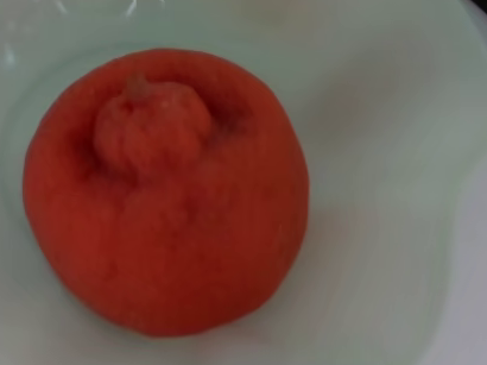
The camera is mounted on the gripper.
estimated width of the orange near (168, 193) (millimetres): 78
viewer distance to the orange near (168, 193) (millimetres): 184
camera depth of the fruit plate near (441, 86) (millimetres): 213
